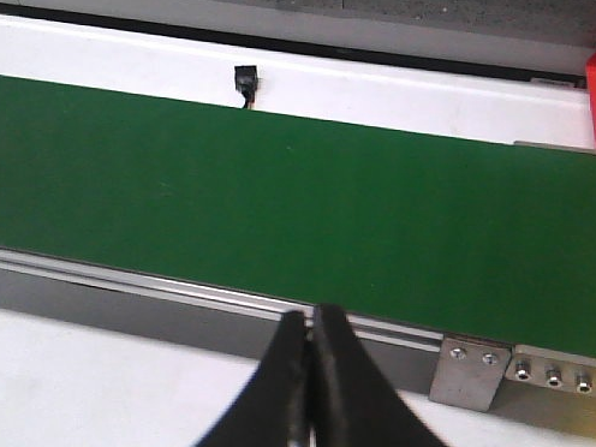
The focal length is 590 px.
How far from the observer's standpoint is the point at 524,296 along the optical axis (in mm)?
309

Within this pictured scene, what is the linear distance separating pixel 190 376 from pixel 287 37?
350 millimetres

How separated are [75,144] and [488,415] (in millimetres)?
308

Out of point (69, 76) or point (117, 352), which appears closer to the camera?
point (117, 352)

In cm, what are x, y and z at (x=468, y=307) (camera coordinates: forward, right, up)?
(30.5, 8.7, -4.3)

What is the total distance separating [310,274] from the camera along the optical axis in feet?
1.06

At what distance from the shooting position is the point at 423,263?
32.4cm

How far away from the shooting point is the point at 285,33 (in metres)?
0.57

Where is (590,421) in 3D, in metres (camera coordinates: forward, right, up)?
(0.336, 0.163, -0.110)

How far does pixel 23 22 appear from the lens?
0.64 metres

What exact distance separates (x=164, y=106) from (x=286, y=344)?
349 mm

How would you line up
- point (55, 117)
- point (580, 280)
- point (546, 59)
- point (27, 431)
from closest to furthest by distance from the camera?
point (580, 280)
point (27, 431)
point (55, 117)
point (546, 59)

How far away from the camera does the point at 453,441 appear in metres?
0.33

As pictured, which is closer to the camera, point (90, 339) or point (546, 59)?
point (90, 339)

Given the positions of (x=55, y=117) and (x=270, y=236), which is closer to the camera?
(x=270, y=236)

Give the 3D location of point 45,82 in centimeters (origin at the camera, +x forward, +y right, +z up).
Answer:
(44.3, -18.8, 10.5)

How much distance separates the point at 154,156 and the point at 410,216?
0.17 metres

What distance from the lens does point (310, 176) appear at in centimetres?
37.0

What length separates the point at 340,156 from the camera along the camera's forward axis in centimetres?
37.9

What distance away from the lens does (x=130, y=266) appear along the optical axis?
0.33m

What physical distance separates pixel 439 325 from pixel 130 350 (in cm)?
19.4

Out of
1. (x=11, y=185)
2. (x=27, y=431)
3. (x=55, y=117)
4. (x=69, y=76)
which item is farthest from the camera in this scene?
(x=69, y=76)

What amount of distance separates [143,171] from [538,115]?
33.8cm
